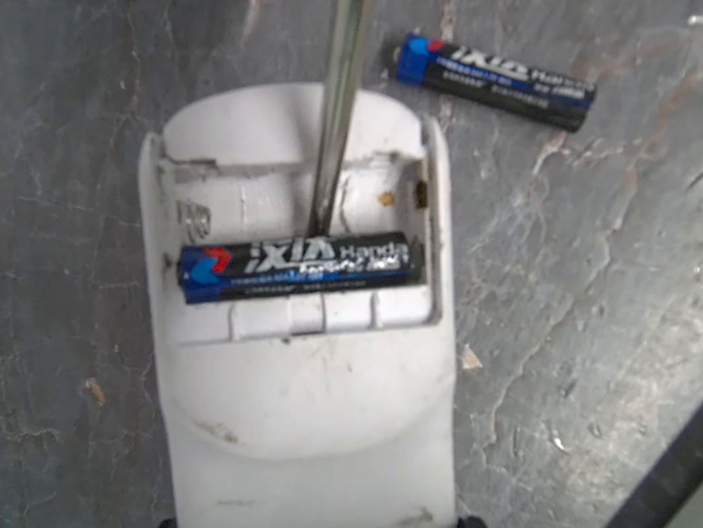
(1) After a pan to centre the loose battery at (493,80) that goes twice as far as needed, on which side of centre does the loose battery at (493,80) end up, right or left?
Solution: left
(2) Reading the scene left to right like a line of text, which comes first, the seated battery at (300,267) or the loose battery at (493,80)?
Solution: the seated battery
